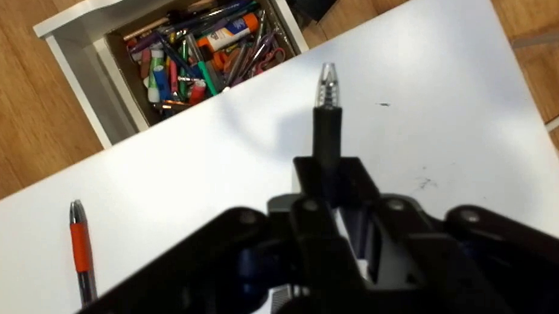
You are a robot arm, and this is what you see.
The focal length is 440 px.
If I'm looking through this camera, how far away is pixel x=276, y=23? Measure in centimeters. 63.1 cm
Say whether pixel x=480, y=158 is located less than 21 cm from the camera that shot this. No
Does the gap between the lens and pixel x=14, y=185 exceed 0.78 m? Yes
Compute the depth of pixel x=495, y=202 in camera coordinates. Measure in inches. 14.3 in
